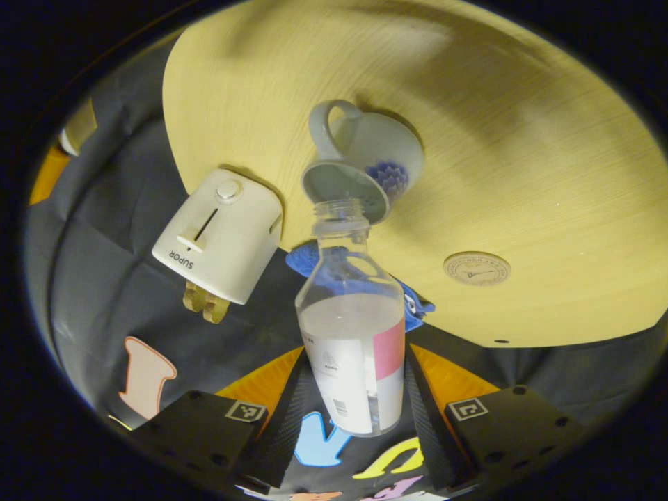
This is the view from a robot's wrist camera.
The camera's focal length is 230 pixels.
The point at <251, 200> or the point at <362, 188>, which one's closer?

The point at <362, 188>.

Checking: how far is the point at <531, 241> from my camera right now? [m]

Around 0.167 m.

How much distance separates the camera from the point at <376, 289>? [m]

Around 0.100 m.

is the point at <291, 362> closer than 0.05 m to the camera
Return a boolean.

False

What distance separates the point at <383, 410> from the camera? [m]

Around 0.098 m.

how far away is the point at <386, 344> from the camera in this shot
[m]

Around 0.094 m.

